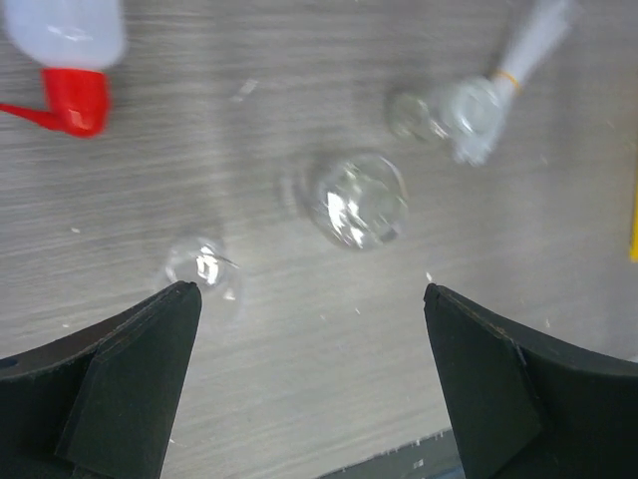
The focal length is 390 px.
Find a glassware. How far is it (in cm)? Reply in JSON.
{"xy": [355, 192], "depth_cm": 27.6}
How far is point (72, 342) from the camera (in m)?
0.086
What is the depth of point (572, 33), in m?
0.377
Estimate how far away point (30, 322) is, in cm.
28.1
